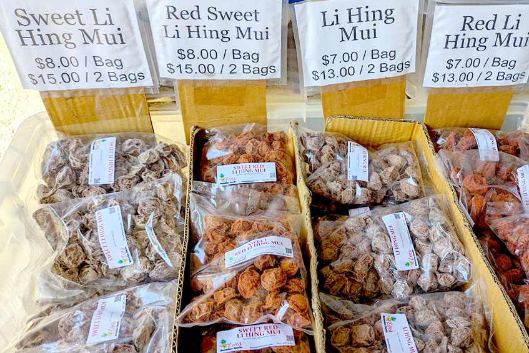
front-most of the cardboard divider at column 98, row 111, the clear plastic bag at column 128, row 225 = the clear plastic bag
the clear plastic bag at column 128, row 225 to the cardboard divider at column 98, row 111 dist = 21.1 cm
